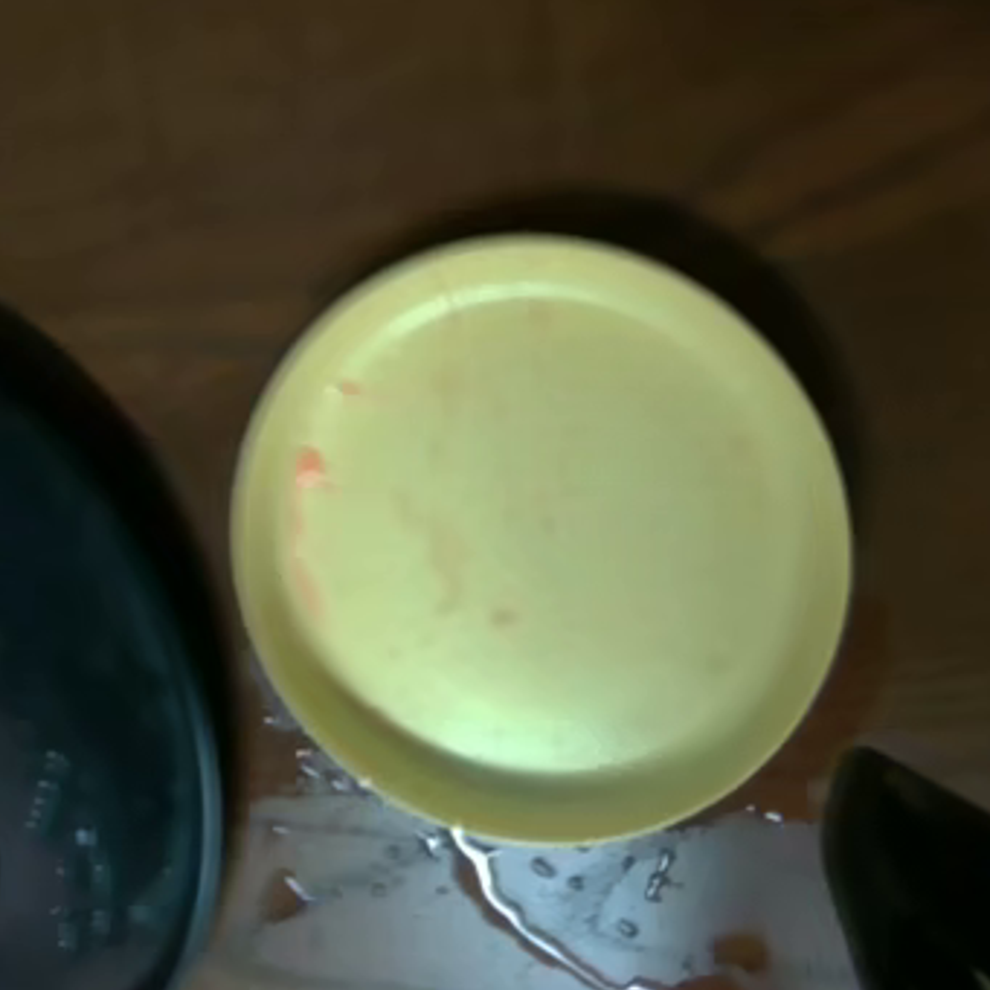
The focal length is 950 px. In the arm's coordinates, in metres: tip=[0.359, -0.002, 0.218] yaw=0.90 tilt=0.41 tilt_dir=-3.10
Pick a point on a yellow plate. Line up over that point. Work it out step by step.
Yellow plate: at (541, 500)
Going straight down, the gripper lands at: (570, 523)
Offset right in the image ≈ -0.010 m
Offset up in the image ≈ 0.008 m
Image right, in the arm's axes = (cos(yaw), sin(yaw)) = (cos(0.90), sin(0.90)) = (0.622, 0.783)
Image up, in the arm's axes = (-sin(yaw), cos(yaw)) = (-0.783, 0.622)
Move = offset right × image right + offset up × image up = -0.010 × (0.622, 0.783) + 0.008 × (-0.783, 0.622) = (-0.012, -0.003) m
Target = tip + move = (0.359, -0.002) + (-0.012, -0.003) = (0.347, -0.005) m
Length of the move = √((-0.012)² + (-0.003)²) = 0.012 m
Lined up before moving (within 0.02 m)? 0.012 < 0.02, so yes
